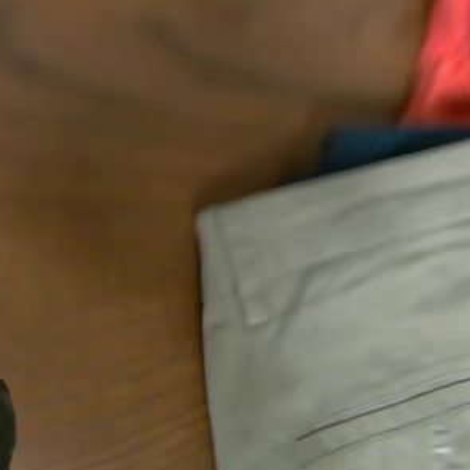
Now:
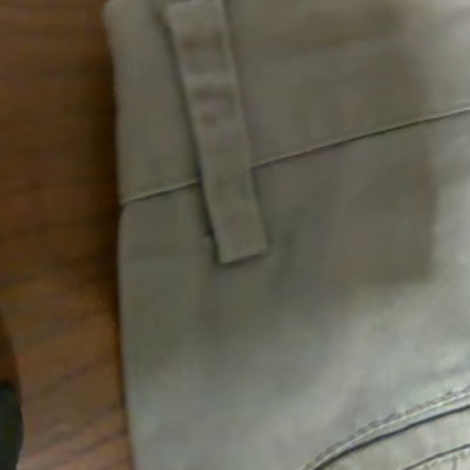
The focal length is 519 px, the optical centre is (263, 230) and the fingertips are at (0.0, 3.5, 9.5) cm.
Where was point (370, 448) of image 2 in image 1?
[333, 427]
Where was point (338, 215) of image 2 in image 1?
[311, 306]
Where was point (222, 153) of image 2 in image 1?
[247, 279]
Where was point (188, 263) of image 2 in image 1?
[233, 329]
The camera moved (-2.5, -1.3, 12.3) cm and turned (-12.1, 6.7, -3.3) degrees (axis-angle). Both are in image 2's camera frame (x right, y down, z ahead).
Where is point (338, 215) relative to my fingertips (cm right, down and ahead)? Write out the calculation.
Match in image 1: (311, 306)
Lens distortion: small
Corrected for the turn = (311, 306) rotated by (12.1, -6.7, 3.3) degrees = (249, 197)
Disparity in x = 249 - 338 = -89 px
Pixels from centre = 249 - 263 = -14 px
Depth = (focal length * move right - pixels from centre * move ahead) / disparity = (519 * (-2.5) - (-14) * 12.3) / (-89) = (-1297.5 - (-172.2)) / (-89) = -1125.3 / (-89) = 12.6 cm
Right of the camera = (x - centre x) * depth / focal length = (338 - 263) * 12.6 / 519 = 1.8 cm
Down from the camera = (y - centre y) * depth / focal length = (215 - 230) * 12.6 / 519 = -0.4 cm
Offset = (right, down, depth) - fingertips = (1.8, -0.4, 12.6) - (0.0, 3.5, 9.5) = (1.8, -3.9, 3.1) cm
Would the fingertips close on that exact spot? no
